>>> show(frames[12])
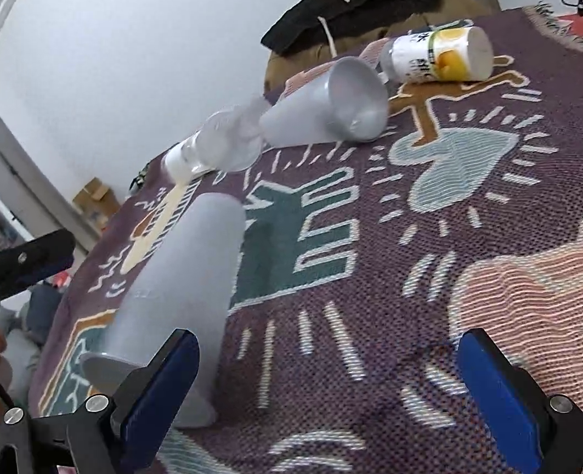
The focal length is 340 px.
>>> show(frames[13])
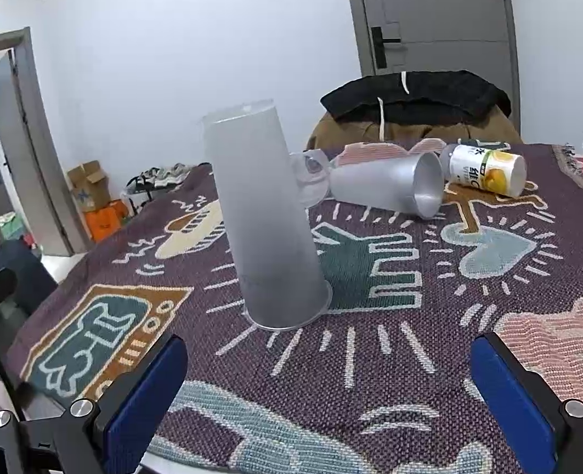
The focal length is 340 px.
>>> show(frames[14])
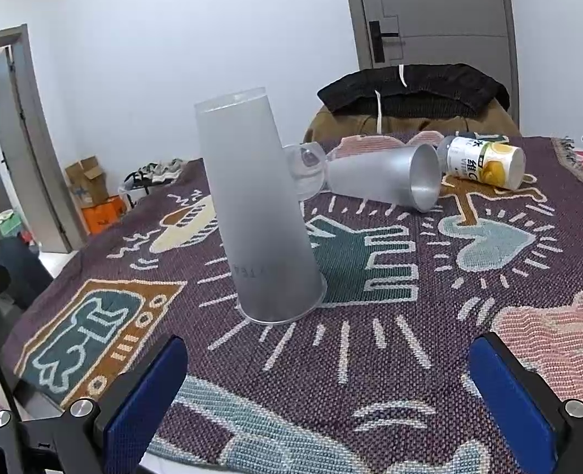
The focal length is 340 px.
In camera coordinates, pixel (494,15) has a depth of 126.9 centimetres.
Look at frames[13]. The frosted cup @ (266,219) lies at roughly 25.4 centimetres from the camera.
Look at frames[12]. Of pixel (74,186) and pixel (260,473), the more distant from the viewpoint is pixel (74,186).
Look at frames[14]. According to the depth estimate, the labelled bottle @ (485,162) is 39.8 centimetres from the camera.
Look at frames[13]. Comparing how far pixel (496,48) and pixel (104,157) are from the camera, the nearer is pixel (496,48).
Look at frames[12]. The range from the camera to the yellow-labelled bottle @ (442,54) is 28.9 centimetres.
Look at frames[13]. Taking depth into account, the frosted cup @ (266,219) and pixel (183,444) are 17.9 centimetres apart.
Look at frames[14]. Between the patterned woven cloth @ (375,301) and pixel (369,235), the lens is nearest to the patterned woven cloth @ (375,301).
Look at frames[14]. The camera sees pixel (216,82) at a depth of 186.1 centimetres.
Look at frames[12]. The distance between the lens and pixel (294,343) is 19.9 centimetres.
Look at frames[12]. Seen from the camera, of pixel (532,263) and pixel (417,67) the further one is pixel (417,67).
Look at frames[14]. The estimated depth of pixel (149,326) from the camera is 31.3 centimetres.
